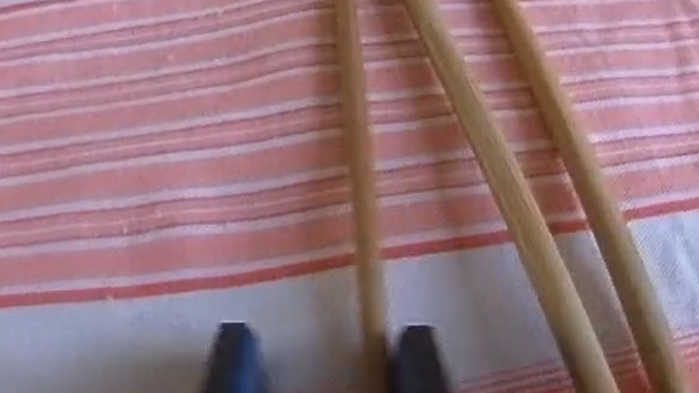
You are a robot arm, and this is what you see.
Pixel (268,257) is 0.0 centimetres above the table.
